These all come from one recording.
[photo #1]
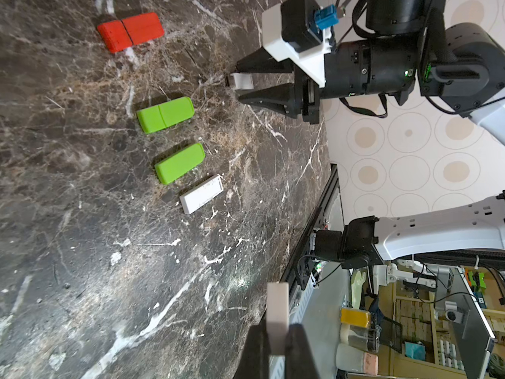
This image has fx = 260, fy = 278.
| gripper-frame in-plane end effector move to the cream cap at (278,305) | 0.1cm right, 1.5cm up |
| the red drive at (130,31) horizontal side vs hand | left |
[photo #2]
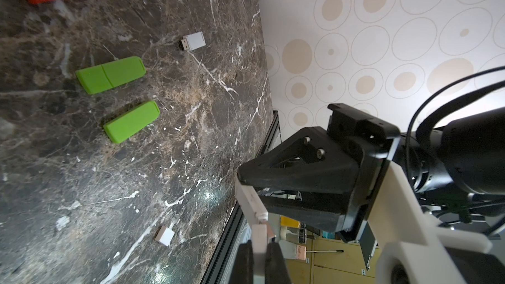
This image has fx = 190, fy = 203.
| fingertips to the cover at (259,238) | 0.9cm |
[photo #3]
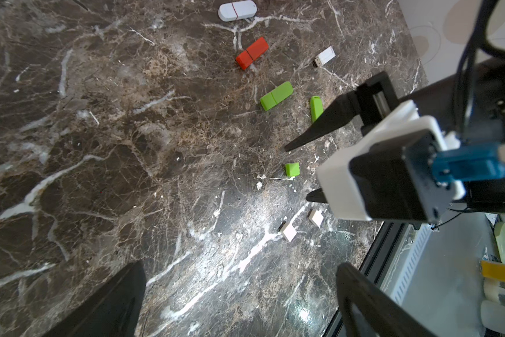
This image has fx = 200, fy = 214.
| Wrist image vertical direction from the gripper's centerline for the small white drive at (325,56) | up |
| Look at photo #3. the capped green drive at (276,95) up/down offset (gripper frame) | 4.4cm up |
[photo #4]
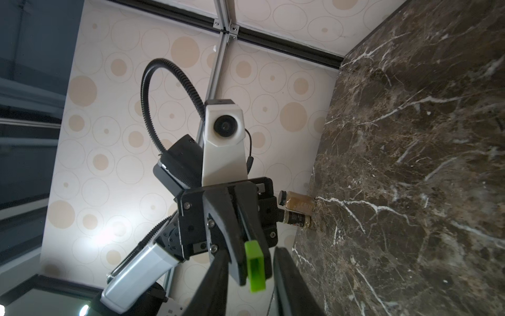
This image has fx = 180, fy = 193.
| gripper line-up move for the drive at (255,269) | 0.1cm right, 0.4cm down |
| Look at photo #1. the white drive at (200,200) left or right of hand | left |
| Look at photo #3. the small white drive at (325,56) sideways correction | 14.7cm right |
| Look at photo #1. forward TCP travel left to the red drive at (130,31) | 16.3cm |
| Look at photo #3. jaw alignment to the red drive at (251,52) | 1.7cm right, 9.3cm up |
